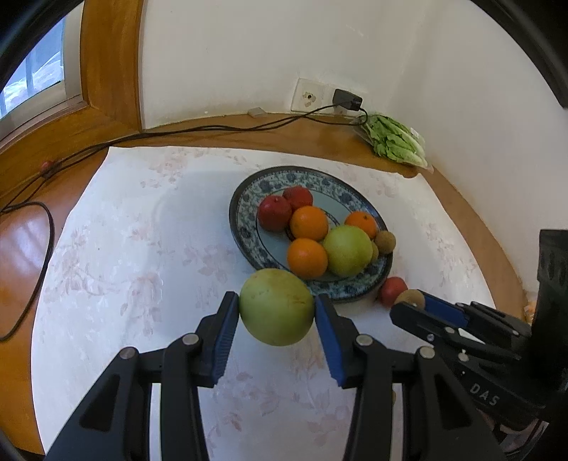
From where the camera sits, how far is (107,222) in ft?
0.575

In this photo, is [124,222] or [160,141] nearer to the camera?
[124,222]

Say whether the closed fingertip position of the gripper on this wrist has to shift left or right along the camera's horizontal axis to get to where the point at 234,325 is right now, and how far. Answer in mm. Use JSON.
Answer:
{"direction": "left", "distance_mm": 21}

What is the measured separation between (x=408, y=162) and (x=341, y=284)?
417 mm

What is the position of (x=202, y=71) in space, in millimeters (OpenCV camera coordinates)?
(-129, -304, 283)

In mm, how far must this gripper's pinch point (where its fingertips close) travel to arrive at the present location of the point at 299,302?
25

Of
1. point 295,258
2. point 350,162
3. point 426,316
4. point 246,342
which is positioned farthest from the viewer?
point 350,162

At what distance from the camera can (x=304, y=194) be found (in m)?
0.211

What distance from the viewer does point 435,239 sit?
10.83 inches

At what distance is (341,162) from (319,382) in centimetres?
33.2

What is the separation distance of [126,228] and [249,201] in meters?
0.129

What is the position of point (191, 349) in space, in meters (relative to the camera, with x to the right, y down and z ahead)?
(-0.032, 0.041, 0.071)

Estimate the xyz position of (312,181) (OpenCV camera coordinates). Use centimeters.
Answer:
(4.8, -7.7, 26.5)

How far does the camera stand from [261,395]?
125 mm

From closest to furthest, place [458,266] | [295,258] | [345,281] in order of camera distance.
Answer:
1. [295,258]
2. [345,281]
3. [458,266]

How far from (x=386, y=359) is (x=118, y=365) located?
0.324ft

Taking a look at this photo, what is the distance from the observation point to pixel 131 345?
0.397 feet

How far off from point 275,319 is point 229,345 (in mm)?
27

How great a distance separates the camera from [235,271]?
18.0 centimetres

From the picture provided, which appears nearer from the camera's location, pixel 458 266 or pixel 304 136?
pixel 458 266

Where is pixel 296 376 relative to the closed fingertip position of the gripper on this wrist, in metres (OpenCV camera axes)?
(0.017, 0.064, 0.008)

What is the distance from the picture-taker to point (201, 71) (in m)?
0.283

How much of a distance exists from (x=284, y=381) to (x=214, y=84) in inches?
17.84

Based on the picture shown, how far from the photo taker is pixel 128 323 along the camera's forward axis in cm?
13.0

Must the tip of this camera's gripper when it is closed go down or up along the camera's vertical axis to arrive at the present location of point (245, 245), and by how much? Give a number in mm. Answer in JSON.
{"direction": "up", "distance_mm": 32}

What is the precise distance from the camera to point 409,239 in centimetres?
26.1
